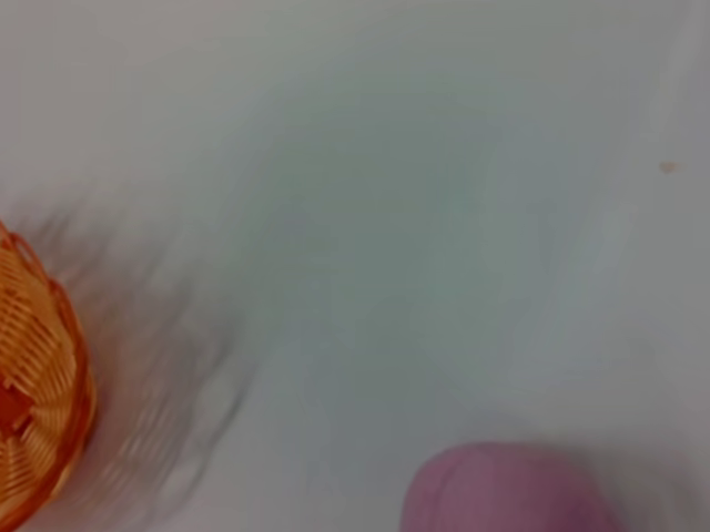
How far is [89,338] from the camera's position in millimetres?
304

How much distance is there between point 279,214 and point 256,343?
0.061m

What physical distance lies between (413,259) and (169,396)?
4.54 inches

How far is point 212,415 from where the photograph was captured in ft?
0.882

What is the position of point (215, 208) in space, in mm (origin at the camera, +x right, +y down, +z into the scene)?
(-69, -27, 316)

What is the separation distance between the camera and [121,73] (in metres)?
0.380

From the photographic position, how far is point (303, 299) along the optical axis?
0.280 m

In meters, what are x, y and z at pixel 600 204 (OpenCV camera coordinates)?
(0.091, -0.024, 0.257)

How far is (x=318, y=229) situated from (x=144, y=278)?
0.281ft

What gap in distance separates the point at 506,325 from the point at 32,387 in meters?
0.199

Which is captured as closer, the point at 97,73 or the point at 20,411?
the point at 20,411

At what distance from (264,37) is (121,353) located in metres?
0.179

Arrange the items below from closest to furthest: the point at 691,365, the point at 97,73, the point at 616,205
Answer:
the point at 691,365 < the point at 616,205 < the point at 97,73

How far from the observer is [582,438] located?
22.4cm

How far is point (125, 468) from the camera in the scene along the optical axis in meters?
0.270

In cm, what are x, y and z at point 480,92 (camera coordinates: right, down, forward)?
(5.2, -7.7, 29.8)

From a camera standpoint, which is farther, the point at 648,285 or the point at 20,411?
the point at 20,411

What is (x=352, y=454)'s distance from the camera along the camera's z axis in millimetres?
245

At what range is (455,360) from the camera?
248 millimetres

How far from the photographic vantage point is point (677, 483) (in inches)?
8.26

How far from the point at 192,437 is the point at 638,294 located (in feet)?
0.579

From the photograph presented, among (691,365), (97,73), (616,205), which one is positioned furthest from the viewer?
(97,73)
